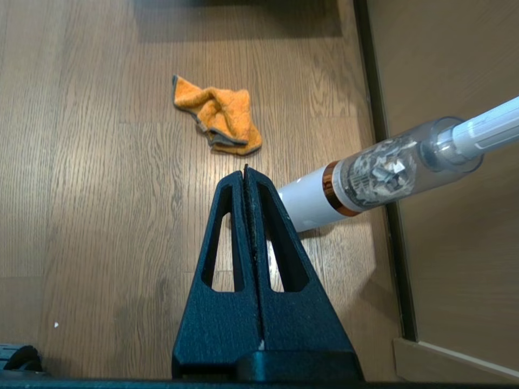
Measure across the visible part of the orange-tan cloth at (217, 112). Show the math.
True span ≈ 10.9 cm
Opposite edges: (210, 146), (222, 89)
Span in pixels = √((222 − 210)² + (146 − 89)²) = 58 px
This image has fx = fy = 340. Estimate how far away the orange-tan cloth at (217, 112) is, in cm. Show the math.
Depth = focal length × true span / span in pixels = 340 × 10.9 / 58 = 63.9 cm
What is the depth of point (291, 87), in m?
0.701
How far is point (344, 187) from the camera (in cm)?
40.5
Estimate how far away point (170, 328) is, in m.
0.589
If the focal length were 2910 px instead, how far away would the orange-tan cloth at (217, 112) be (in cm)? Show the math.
Depth = focal length × true span / span in pixels = 2910 × 10.9 / 58 = 546.9 cm
